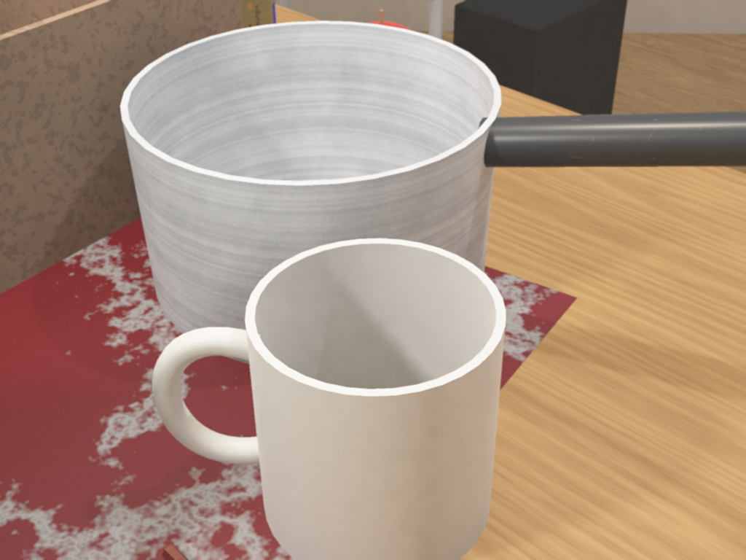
Looking through the camera, the pot at column 345, row 130 is about 560 mm away.
The distance separating the spot at pixel column 49, row 9 and the spot at pixel column 619, row 464 is roughly 478 mm.
The distance from the pot at column 345, row 130 to the spot at pixel column 387, row 293 is 198 mm.
By my estimate, the mug at column 355, row 440 is 315 mm from the camera.
